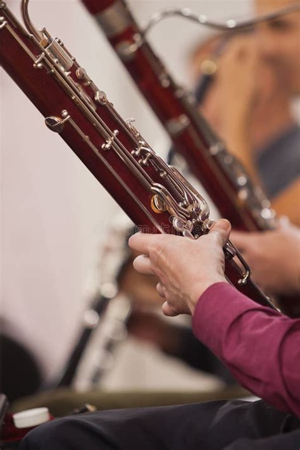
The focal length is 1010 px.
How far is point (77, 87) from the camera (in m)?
1.526
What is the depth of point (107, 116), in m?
1.557
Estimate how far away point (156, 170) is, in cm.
154.7
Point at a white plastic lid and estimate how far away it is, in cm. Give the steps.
Location: (31, 418)
Endpoints: (13, 421), (49, 414)
Size in the image = √((49 - 13)² + (421 - 414)²) = 37 px
Actual size ≈ 5.8 cm
Depth = focal length × actual size / size in the image = 1010 × 5.8 / 37 = 158.3 cm
